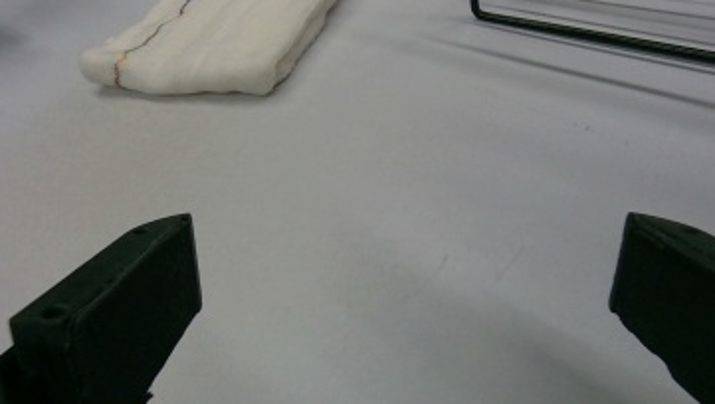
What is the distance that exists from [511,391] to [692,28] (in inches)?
7.19

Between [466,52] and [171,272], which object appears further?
[466,52]

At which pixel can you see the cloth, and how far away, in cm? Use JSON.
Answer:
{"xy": [222, 26], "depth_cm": 25.5}

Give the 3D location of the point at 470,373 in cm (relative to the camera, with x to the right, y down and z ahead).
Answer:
(3.3, 5.0, 12.6)

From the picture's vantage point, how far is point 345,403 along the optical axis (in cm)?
12.9

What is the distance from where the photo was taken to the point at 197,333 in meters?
0.16

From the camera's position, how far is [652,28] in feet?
0.64

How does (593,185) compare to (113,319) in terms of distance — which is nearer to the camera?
(113,319)

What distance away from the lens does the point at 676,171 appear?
149mm

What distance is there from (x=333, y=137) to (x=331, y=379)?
10.8cm

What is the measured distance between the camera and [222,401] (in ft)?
0.46

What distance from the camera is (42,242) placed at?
0.673 ft

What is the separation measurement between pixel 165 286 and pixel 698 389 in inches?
3.72

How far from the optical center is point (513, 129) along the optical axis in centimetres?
17.8

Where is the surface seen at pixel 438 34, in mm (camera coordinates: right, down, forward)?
(44, -91, 231)

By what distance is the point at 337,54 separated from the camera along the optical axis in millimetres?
242

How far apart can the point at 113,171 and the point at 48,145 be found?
0.07m

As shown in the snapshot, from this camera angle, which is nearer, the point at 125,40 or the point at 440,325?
the point at 440,325
